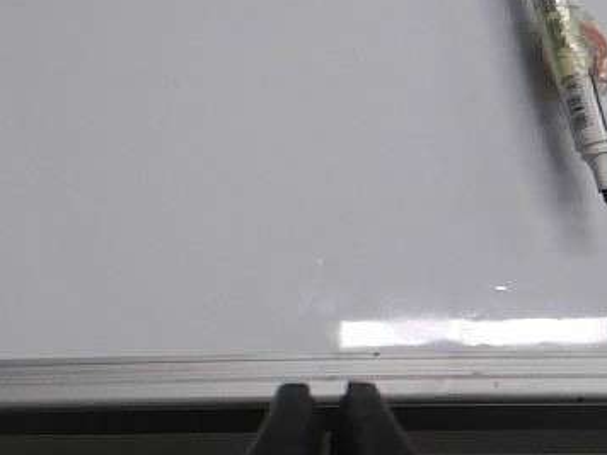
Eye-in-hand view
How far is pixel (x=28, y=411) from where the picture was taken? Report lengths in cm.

Looking through the camera, pixel (x=28, y=411) is about 33.5 centimeters away.

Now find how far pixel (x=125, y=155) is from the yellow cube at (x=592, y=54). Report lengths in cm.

I can't tell, because I don't see any yellow cube.

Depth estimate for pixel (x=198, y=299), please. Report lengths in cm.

Along the camera's viewing axis, pixel (x=198, y=299) is 34.6 centimeters out.

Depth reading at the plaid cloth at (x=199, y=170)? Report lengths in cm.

The camera can't see the plaid cloth from here.

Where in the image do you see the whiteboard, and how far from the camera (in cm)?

(x=157, y=104), 36.4 centimeters

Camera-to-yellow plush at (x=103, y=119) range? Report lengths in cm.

I can't find the yellow plush in this picture.

